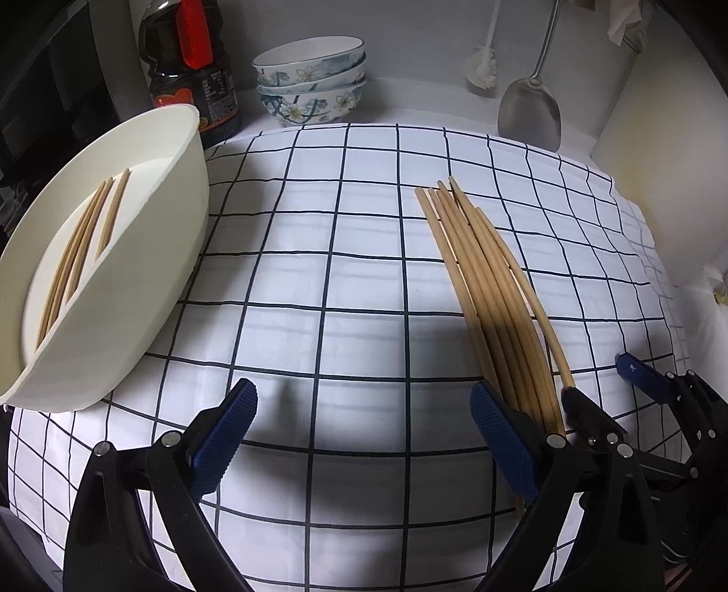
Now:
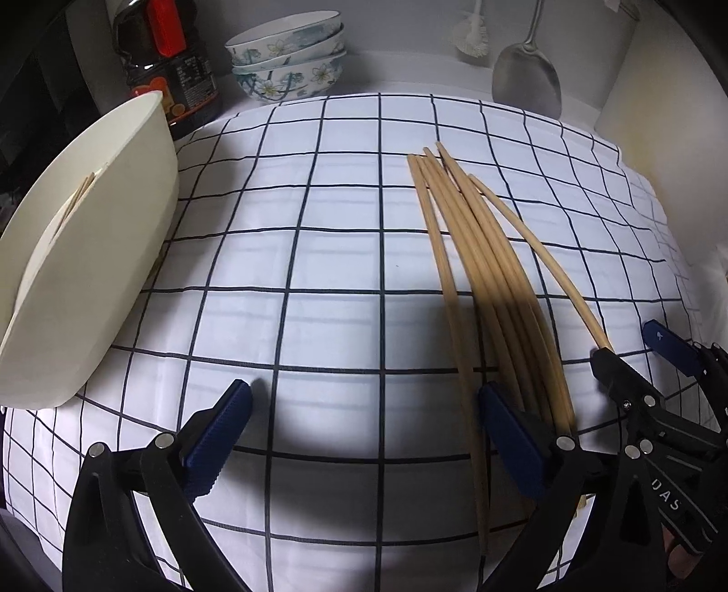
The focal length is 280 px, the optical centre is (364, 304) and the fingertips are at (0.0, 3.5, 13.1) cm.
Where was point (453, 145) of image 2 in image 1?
[463, 179]
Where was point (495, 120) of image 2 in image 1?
[500, 154]
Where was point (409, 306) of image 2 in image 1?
[429, 325]
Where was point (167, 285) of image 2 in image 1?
[203, 297]
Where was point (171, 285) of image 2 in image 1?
[208, 298]
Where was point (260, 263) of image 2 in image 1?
[297, 283]
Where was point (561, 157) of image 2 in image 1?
[558, 189]
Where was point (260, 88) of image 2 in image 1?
[285, 110]
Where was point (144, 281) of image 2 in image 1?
[181, 292]
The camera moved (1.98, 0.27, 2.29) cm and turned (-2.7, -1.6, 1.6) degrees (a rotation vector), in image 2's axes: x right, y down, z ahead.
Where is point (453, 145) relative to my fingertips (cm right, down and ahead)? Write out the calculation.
In image 1: (463, 179)
Lens distortion: significant, but it mostly cancels in the depth
Corrected for the turn = (463, 179) rotated by (2.7, 1.6, -1.6) degrees = (470, 158)
Shift in x = 470 − 453 = 17 px
Pixels from centre = 470 − 364 = 106 px
Depth = (focal length × move right − pixels from centre × move ahead) ÷ shift = (280 × 1.98 − 106 × 2.29) ÷ 17 = (554.4 − 242.74) ÷ 17 = 311.66 ÷ 17 = 18.3 cm
Right of the camera ≈ 6.9 cm
Down from the camera ≈ -12.3 cm
From the fingertips = (right, down, depth) − fingertips = (6.9, -12.3, 18.3) − (0.0, 3.5, 13.1) = (6.9, -15.8, 5.2) cm
Is that point where the fingertips would close? no
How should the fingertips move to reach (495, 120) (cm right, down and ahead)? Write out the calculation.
In image 1: (500, 154)
Lens distortion: too large to triangulate
Depth by eye ≈ 19.4 cm
Right of the camera ≈ 12.0 cm
Down from the camera ≈ -16.8 cm
From the fingertips = (right, down, depth) − fingertips = (12.0, -16.8, 19.4) − (0.0, 3.5, 13.1) = (12.0, -20.3, 6.3) cm
Is that point where the fingertips would close? no
